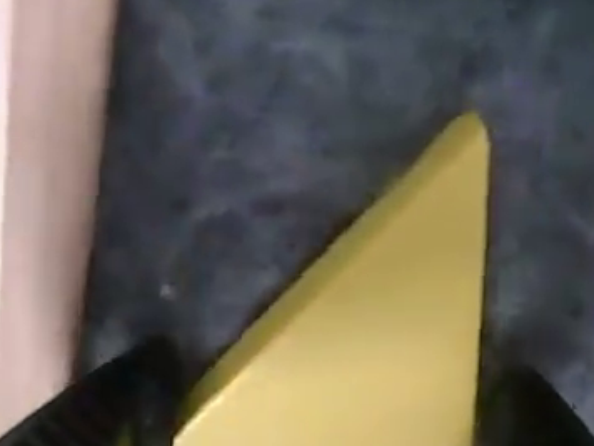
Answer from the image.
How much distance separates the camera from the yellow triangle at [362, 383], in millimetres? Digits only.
107
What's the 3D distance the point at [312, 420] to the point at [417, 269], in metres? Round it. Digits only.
0.03
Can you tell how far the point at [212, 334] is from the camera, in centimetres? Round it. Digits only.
11
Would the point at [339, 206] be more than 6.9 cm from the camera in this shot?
Yes.
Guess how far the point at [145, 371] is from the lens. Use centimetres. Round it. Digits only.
11
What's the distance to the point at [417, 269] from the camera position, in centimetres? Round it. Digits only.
10
